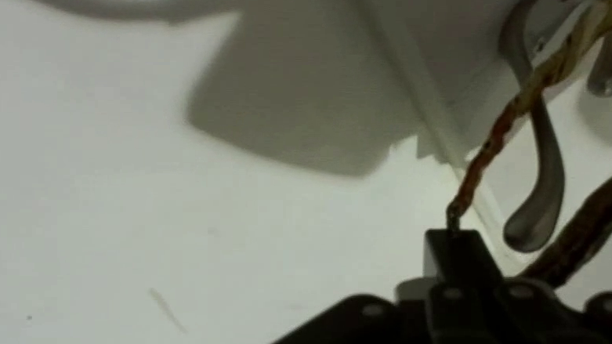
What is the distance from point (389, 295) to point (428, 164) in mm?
67

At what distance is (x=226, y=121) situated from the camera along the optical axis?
17.0 centimetres

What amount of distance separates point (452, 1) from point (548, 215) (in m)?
0.07

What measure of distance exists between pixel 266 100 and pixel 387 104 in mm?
48

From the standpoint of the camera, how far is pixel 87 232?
0.16 meters

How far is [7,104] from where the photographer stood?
138 millimetres

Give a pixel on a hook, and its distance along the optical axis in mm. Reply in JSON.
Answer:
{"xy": [548, 161], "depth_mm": 153}

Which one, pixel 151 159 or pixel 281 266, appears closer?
pixel 151 159

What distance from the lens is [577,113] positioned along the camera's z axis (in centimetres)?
23.5

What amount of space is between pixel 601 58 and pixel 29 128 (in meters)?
0.18

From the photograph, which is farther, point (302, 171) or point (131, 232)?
point (302, 171)

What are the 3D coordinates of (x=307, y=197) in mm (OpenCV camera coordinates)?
(1, 9, 202)

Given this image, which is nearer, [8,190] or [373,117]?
[8,190]

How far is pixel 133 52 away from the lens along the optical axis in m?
0.15

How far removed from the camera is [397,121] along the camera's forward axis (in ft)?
0.68

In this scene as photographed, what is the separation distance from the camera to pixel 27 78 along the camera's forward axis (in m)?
0.14

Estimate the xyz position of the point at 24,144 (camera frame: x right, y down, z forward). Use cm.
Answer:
(-6.7, -0.6, 14.4)

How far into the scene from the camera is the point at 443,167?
0.761 ft
